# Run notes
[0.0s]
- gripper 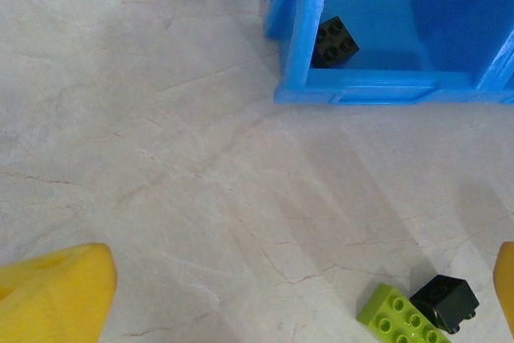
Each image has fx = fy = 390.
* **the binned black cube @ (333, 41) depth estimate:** 292 mm.
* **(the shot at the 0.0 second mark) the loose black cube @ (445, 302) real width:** 37 mm.
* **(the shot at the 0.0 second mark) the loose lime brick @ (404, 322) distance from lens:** 255 mm.
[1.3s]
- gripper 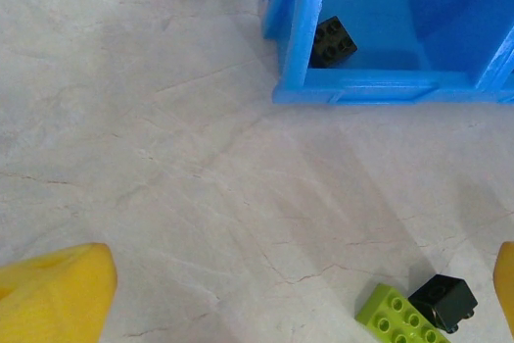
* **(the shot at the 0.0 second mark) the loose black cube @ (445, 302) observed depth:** 255 mm.
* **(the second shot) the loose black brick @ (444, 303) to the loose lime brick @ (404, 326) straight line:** 30 mm.
